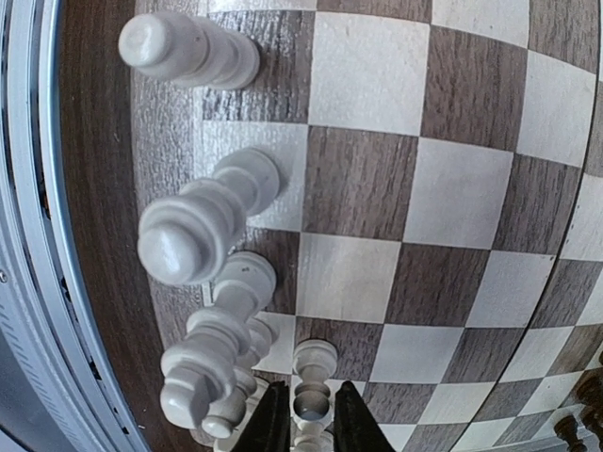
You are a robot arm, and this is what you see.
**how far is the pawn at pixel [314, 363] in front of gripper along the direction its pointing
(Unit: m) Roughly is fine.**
Approx. 0.01 metres

